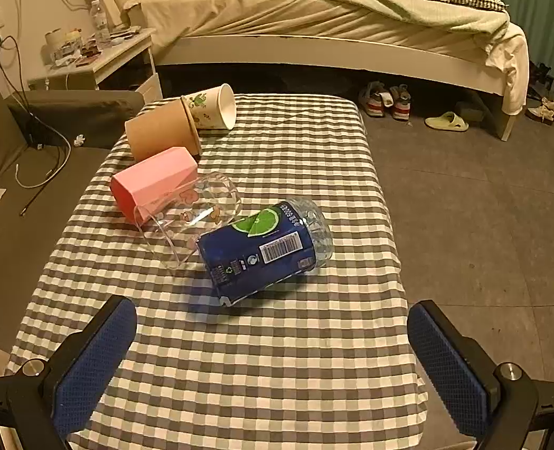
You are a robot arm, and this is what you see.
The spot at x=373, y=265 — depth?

about 32.0 cm

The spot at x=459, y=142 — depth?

about 135.5 cm

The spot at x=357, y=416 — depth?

about 22.3 cm

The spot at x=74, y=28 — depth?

about 110.8 cm

